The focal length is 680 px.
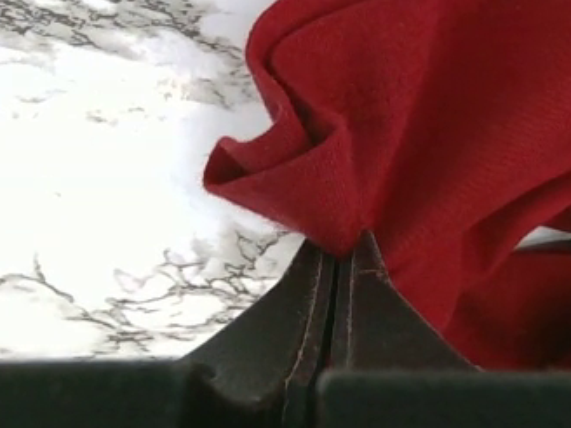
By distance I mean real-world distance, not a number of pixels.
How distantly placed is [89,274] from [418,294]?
11.0 centimetres

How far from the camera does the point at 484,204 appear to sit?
18.3 cm

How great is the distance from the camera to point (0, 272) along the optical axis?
0.235 m

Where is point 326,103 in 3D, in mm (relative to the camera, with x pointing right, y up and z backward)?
(10, 28, -170)

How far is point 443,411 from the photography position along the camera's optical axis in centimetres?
3.2

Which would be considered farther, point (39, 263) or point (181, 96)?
point (39, 263)

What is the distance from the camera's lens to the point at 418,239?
7.16 inches

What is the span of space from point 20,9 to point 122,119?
0.133 ft

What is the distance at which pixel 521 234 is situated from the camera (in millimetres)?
206

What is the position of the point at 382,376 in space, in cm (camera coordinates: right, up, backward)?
(0.5, -0.8, -3.4)

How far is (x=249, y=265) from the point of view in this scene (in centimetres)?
23.8

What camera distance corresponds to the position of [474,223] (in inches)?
7.49

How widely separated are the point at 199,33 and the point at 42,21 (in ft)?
0.139

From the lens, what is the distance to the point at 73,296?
242mm

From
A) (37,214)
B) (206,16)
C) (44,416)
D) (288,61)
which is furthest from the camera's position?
(37,214)

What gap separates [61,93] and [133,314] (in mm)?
82

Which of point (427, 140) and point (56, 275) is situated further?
point (56, 275)

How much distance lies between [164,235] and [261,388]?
0.167 meters

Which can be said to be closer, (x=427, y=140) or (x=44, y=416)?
(x=44, y=416)

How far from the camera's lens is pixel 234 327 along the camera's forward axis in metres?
0.094

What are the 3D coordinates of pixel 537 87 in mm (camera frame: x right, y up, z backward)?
(66, 33, -169)

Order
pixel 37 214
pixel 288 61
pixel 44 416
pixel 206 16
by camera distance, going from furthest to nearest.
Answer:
1. pixel 37 214
2. pixel 206 16
3. pixel 288 61
4. pixel 44 416
